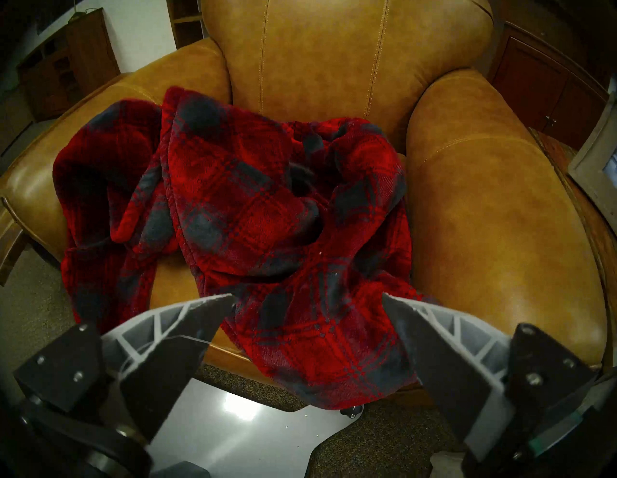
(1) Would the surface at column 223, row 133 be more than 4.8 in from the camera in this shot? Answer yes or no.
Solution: yes
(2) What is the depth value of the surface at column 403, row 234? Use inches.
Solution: 12.0 in or so.
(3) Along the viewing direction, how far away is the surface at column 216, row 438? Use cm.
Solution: 53.8 cm or so.
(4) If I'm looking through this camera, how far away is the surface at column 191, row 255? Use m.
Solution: It's about 0.302 m away.
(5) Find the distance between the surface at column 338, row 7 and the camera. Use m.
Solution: Around 0.450 m.
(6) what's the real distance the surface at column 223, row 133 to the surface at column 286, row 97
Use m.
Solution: Close to 0.395 m.
